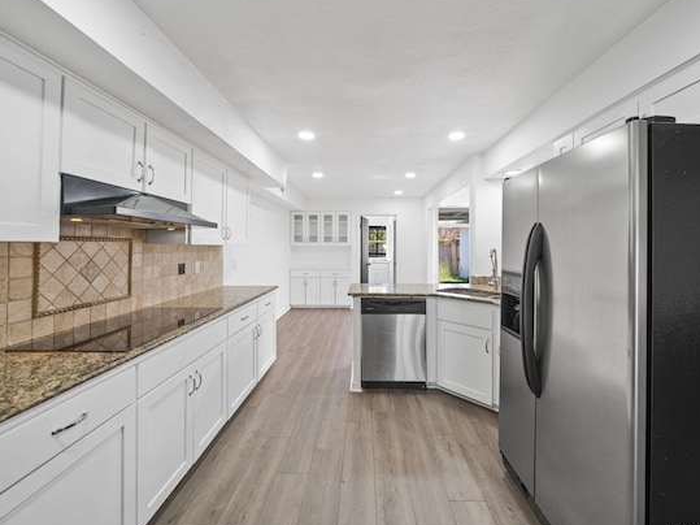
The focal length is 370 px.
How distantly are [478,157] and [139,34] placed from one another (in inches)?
136

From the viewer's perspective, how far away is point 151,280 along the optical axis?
2814 millimetres

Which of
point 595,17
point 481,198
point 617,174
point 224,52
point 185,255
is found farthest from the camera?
point 481,198

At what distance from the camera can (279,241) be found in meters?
7.24

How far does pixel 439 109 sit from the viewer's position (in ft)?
9.55

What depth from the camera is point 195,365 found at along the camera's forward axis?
2.12m

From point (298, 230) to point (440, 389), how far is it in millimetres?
5335

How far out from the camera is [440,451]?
7.76 ft

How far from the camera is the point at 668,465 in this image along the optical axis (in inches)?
42.9

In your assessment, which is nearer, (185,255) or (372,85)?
(372,85)

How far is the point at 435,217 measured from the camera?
722 cm

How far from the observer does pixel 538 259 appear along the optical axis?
1.60 m

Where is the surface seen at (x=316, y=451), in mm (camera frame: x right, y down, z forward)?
(-210, 1202, 2386)

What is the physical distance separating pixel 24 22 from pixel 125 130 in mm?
722

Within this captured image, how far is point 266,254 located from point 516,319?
4.96 m

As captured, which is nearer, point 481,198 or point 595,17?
point 595,17

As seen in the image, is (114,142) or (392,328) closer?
(114,142)

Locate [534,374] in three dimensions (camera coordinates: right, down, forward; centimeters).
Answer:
(81, 49, 160)

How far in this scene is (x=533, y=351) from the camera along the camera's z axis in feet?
5.24

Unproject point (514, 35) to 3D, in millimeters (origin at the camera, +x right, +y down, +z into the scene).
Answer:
(860, -1179, 1890)

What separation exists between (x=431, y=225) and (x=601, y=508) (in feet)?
20.8

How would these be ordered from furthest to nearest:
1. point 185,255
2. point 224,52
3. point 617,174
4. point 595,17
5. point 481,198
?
point 481,198 → point 185,255 → point 224,52 → point 595,17 → point 617,174
